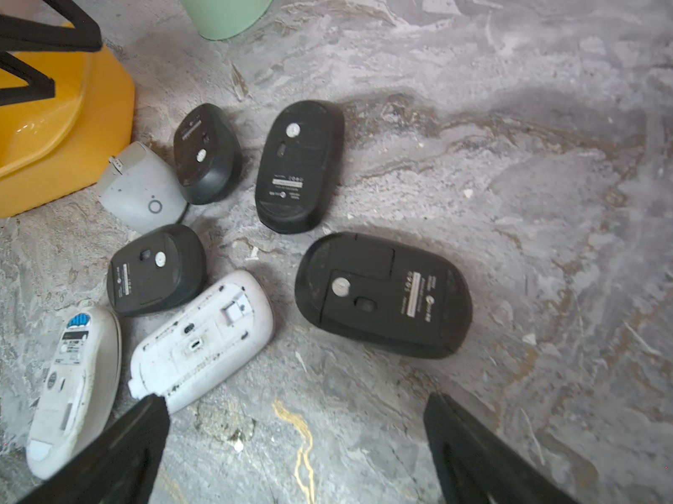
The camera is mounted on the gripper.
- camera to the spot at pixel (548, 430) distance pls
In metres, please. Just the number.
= 0.158
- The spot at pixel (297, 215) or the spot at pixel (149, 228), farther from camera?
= spot at pixel (149, 228)
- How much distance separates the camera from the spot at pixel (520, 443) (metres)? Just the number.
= 0.158
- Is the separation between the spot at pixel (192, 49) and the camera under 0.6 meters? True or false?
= true
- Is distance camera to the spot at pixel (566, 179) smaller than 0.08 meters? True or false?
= false
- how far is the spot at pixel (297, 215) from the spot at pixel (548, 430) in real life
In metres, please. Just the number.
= 0.172
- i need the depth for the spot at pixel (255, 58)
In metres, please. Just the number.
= 0.278
